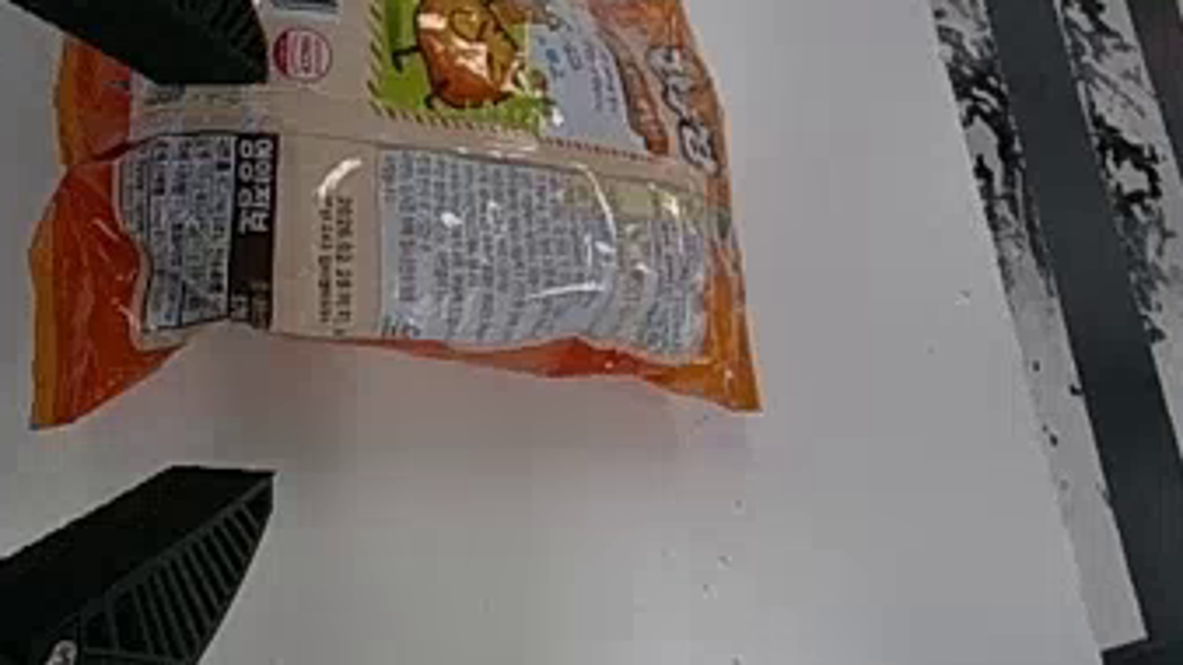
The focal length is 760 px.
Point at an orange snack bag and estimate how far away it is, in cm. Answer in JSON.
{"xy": [449, 197], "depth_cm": 20.3}
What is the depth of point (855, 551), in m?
0.316
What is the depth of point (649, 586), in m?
0.270
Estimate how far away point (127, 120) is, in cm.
18.6
